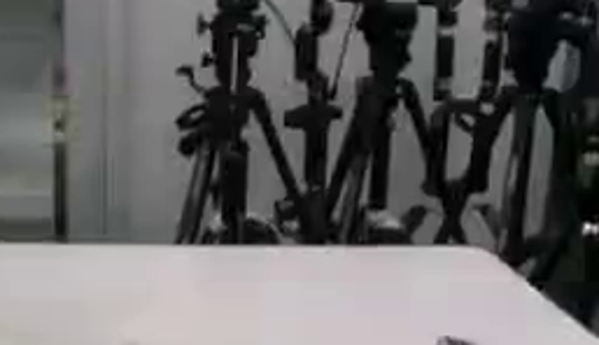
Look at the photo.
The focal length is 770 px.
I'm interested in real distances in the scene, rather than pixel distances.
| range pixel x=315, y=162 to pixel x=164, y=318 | 31.0 inches |
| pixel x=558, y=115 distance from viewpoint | 54.6 inches |
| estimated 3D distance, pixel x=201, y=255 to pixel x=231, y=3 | 22.2 inches |
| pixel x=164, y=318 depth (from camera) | 21.8 inches |
